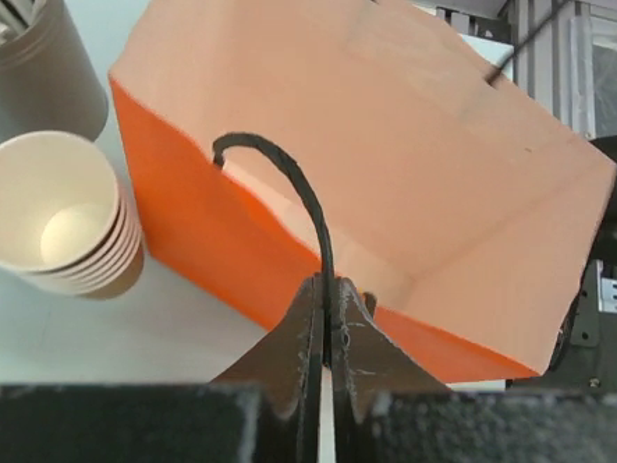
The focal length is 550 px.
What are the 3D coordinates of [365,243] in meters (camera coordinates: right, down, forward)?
(0.046, 0.009, 0.438)

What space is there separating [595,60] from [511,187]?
398 mm

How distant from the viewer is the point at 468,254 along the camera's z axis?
1.206ft

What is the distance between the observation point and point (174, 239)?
36.6 centimetres

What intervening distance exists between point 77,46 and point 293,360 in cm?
42.2

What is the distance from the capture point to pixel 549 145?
0.931ft

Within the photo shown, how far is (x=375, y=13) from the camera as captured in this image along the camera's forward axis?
280 millimetres

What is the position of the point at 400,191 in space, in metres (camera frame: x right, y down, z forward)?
(0.063, -0.027, 0.368)

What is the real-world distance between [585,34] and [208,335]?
53.6 cm

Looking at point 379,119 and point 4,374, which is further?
point 4,374

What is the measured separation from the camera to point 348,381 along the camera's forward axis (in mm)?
79

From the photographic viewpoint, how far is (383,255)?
1.446 feet

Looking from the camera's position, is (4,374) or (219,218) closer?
(219,218)

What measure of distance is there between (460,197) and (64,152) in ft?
0.835

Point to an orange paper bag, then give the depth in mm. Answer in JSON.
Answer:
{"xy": [371, 151], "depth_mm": 349}

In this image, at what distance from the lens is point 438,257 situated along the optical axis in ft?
1.312

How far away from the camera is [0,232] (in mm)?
347
